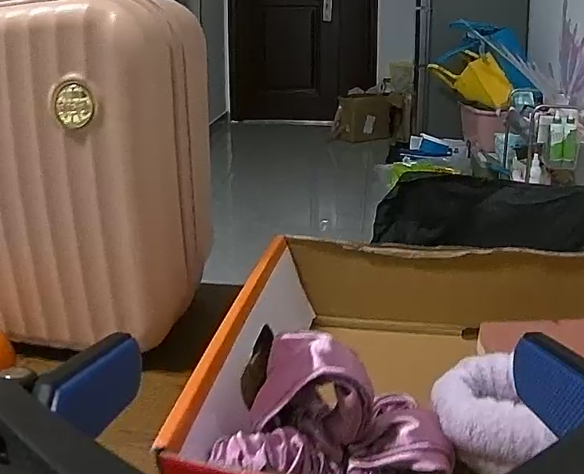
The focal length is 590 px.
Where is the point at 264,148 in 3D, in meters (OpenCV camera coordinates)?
(-0.192, -0.604, 3.967)

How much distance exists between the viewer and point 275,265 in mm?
378

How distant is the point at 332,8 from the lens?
14.207ft

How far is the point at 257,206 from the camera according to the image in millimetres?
2954

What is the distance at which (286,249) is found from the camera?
1.321 feet

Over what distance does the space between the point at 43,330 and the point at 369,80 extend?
4436mm

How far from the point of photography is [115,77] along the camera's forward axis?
0.980 ft

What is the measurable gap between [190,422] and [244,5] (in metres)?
4.58

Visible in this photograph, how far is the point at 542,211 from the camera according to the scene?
3.436 ft

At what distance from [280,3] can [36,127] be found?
440.9 centimetres

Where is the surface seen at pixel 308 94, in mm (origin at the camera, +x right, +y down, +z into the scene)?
(130, -1149, 4626)

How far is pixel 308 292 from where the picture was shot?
1.384 feet

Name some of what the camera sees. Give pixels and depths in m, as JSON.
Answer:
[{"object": "fluffy scrunchie", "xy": [476, 410], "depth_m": 0.251}, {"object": "box", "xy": [215, 379], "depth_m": 0.265}, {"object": "satin scrunchie", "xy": [333, 421], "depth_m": 0.243}]

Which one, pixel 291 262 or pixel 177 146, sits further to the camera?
pixel 291 262

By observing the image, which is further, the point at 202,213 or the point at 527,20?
the point at 527,20

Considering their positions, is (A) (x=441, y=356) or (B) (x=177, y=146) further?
(A) (x=441, y=356)

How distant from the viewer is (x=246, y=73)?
459.6 cm

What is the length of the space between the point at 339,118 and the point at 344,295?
3.80 m
